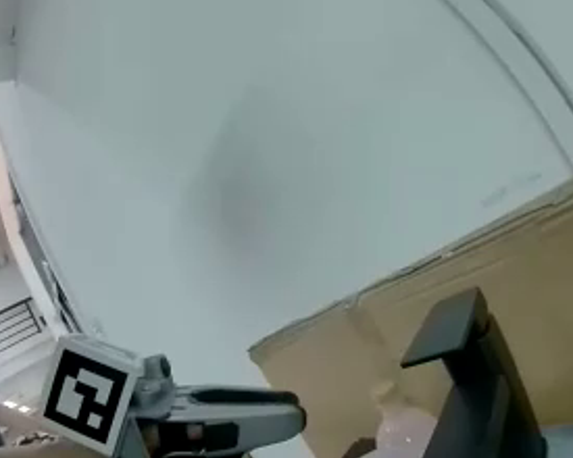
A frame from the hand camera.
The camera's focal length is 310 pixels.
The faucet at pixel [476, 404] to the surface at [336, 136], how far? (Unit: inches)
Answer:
Roughly 12.7 in in a straight line.
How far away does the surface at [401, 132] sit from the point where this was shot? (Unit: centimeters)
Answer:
I'd estimate 34.2 cm.
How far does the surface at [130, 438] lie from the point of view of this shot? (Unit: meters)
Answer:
0.157 m from the camera.
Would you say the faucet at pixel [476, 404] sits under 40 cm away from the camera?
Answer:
Yes.
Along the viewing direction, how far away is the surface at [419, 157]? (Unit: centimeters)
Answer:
Looks like 33.4 cm.
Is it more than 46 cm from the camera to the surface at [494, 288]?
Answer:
No.
